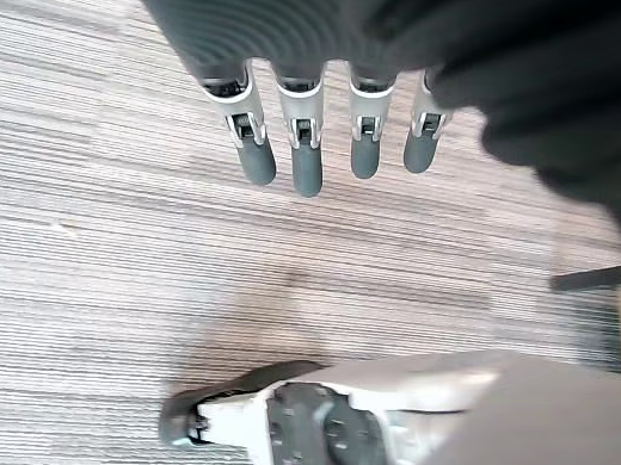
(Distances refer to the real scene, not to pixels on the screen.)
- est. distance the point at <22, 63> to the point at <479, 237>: 616mm
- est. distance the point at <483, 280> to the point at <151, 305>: 433mm
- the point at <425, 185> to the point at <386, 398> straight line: 384mm
